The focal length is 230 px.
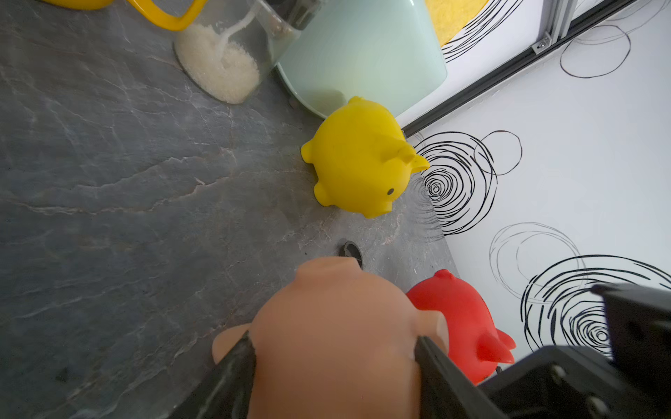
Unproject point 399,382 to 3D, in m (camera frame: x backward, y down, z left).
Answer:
(-0.076, 0.052, -0.022)

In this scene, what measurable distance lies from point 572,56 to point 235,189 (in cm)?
87.5

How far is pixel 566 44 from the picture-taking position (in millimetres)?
603

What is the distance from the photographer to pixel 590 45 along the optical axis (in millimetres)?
579

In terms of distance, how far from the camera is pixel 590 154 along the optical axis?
0.571 m

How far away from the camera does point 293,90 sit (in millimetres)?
267

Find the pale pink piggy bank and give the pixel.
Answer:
(327, 297)

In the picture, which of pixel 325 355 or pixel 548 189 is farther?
pixel 548 189

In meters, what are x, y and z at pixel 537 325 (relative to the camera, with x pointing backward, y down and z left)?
(-0.616, 0.281, -0.537)

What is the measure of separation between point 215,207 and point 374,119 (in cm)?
16.0

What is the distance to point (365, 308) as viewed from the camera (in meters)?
0.090

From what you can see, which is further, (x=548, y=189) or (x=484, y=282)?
(x=484, y=282)

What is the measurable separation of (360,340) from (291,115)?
26.0 centimetres

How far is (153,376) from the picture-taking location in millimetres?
112

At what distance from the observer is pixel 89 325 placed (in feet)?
0.333

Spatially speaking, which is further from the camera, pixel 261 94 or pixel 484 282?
pixel 484 282

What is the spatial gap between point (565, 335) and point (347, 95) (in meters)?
0.764

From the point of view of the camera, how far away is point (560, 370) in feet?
0.341
